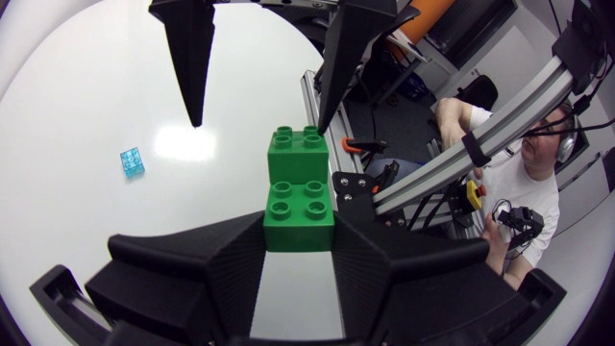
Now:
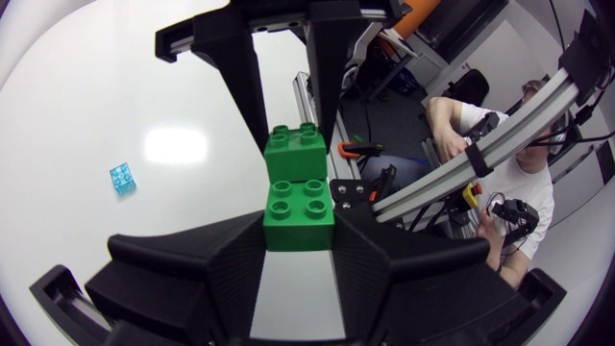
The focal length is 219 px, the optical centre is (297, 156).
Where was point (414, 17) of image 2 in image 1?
[423, 22]
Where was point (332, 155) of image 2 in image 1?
[336, 149]
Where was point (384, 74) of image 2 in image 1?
[394, 78]
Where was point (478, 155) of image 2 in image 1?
[474, 143]
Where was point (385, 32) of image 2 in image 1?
[394, 35]
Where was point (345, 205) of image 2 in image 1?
[347, 196]
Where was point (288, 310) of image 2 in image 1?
[286, 299]
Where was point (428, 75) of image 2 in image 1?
[437, 81]
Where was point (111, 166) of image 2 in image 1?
[122, 150]
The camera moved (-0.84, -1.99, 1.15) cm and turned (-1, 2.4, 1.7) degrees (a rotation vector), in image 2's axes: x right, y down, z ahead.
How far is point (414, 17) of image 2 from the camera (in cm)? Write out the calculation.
In image 1: (423, 22)
Lens distortion: too large to triangulate
Depth by eye ~ 154.0 cm
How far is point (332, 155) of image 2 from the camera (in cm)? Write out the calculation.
In image 1: (336, 149)
Lens distortion: small
Without the rotation = (336, 149) rotated by (1, -2.4, -1.7) degrees = (326, 144)
Disparity in y = 144 - 155 = -11 px
Pixels from centre = 144 - 156 = -12 px
Depth = (focal length * move down - pixels from centre * move ahead) / disparity = (219 * (-1.99) - (-12) * 1.15) / (-11) = (-435.81 - (-13.8)) / (-11) = -422.01 / (-11) = 38.4 cm
